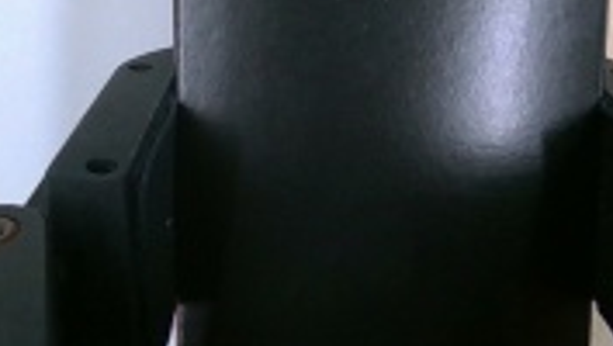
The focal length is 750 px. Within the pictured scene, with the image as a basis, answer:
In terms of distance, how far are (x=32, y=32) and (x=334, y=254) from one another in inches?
4.39

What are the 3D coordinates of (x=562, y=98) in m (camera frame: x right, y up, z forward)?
(0.031, 0.009, 0.090)

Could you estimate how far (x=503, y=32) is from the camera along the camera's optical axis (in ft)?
0.289

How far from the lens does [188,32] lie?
3.57 inches

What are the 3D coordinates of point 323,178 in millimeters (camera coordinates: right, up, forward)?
(2, 0, 92)

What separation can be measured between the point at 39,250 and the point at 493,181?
0.052m

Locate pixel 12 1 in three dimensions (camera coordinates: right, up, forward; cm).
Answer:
(-6.7, 3.9, 17.0)

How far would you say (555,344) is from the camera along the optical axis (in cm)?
9.4

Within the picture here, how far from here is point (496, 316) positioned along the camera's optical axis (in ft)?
0.305

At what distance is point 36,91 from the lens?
17.4cm

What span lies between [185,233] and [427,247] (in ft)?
0.097

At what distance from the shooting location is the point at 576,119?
90 mm

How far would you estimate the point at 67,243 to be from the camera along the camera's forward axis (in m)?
0.078

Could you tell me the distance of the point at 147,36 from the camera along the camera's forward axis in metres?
0.172

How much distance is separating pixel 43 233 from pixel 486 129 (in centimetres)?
5.1

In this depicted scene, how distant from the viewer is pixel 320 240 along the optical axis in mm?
93

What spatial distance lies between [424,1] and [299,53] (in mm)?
16
